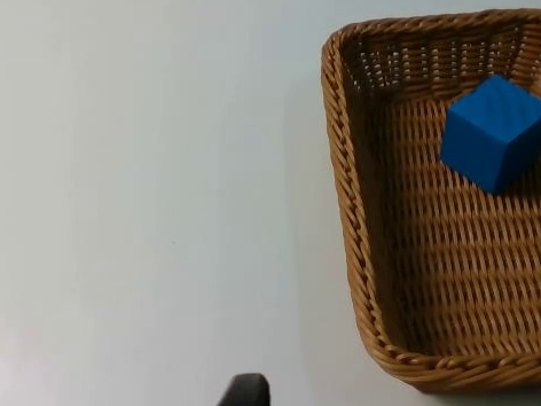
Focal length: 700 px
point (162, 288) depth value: 0.48 meters.
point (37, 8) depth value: 0.70 meters.
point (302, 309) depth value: 0.46 meters.
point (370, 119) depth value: 0.55 meters.
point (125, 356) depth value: 0.45 meters.
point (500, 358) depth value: 0.36 meters.
